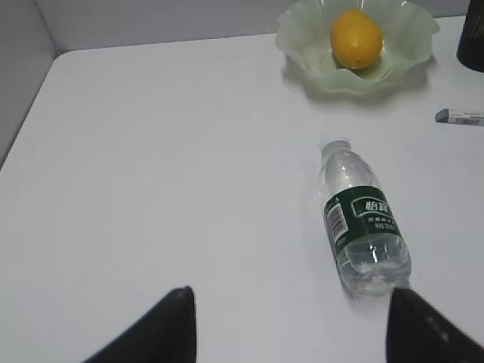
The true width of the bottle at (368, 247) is 5.8 centimeters.
